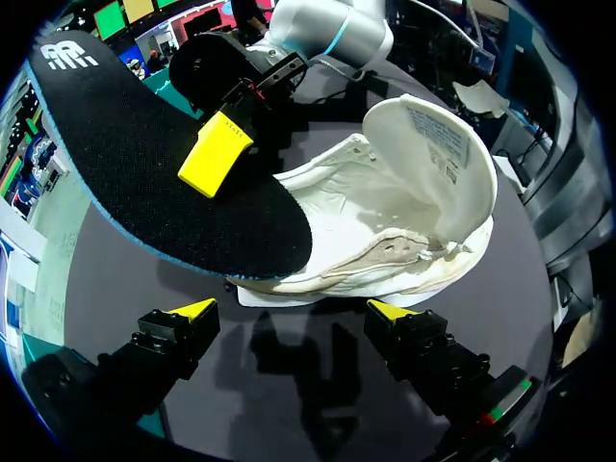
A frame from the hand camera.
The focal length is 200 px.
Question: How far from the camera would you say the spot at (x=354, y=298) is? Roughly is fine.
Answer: 183 millimeters.

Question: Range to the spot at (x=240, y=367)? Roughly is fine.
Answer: 158 millimeters.

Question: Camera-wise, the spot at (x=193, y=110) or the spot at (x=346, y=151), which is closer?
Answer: The spot at (x=346, y=151).

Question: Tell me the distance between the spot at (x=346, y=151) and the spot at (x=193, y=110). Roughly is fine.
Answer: 356 millimeters.

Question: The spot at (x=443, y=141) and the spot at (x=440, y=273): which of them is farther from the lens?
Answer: The spot at (x=440, y=273).

